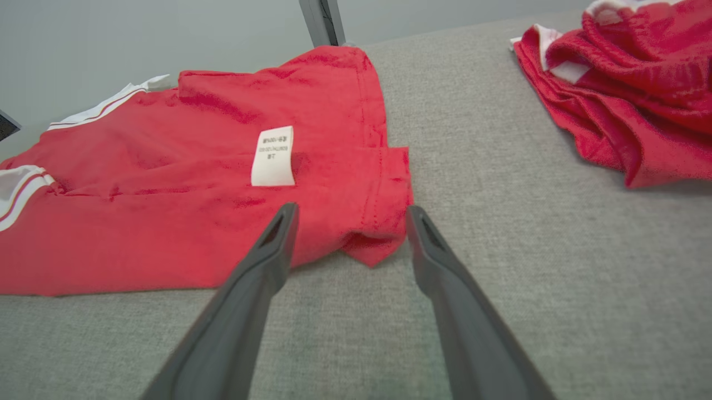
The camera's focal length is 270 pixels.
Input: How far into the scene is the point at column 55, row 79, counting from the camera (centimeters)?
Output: It's 66.0 centimeters away.
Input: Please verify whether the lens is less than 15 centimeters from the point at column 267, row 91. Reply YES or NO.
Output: NO
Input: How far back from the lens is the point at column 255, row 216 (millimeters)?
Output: Close to 149 millimeters.
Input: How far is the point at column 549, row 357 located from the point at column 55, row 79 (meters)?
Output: Around 1.075 meters.
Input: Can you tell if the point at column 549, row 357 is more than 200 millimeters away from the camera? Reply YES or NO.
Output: NO
